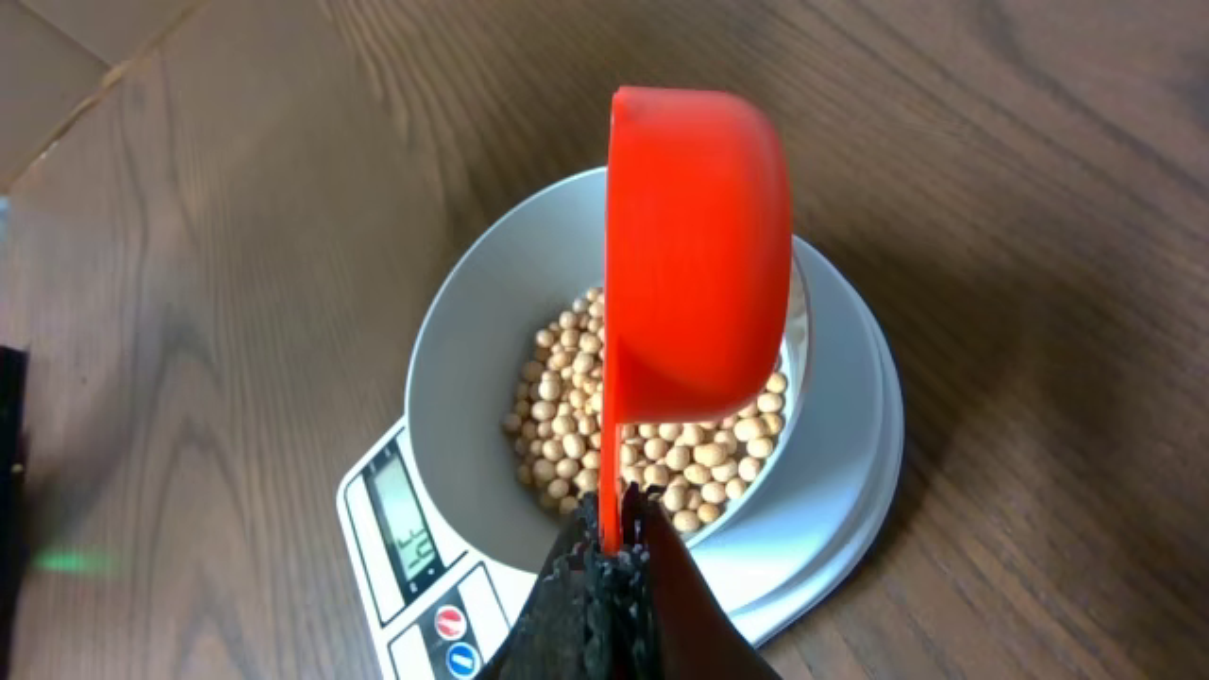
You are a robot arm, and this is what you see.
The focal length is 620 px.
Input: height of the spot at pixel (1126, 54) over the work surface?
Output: 0 mm
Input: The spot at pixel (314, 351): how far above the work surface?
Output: 0 mm
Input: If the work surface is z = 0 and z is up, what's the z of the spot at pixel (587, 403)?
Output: 50 mm
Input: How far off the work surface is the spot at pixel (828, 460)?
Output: 39 mm
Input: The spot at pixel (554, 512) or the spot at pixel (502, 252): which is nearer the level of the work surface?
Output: the spot at pixel (554, 512)
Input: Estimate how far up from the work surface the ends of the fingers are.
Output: 127 mm
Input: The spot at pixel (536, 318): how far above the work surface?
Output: 54 mm
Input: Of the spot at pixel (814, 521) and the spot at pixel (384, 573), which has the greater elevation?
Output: the spot at pixel (814, 521)
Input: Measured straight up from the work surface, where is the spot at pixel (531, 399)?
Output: 45 mm
